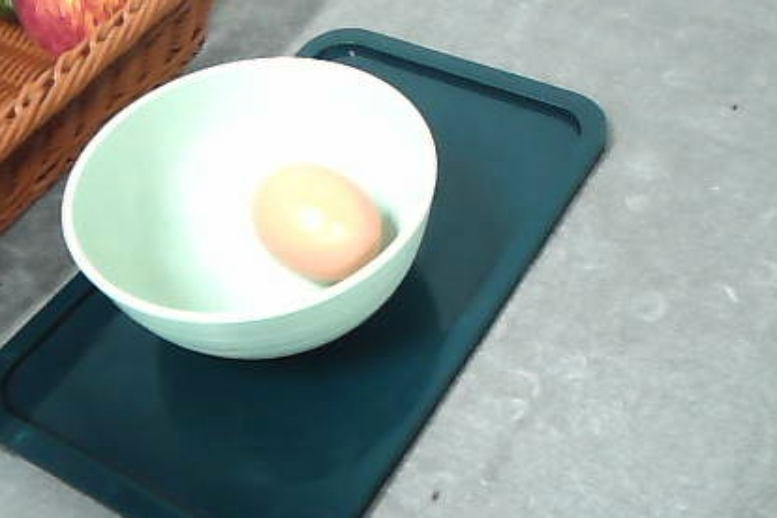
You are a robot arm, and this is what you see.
<question>Suppose a toy car drives from the bowl near (x=192, y=203) straight to the photo's left side. Does it have to cross the middle of the photo?
[A] yes [B] no</question>
<answer>[B]</answer>
<question>Which side of the image, right or left, is farther from the bowl near (x=192, y=203)?
[A] left [B] right</question>
<answer>[B]</answer>
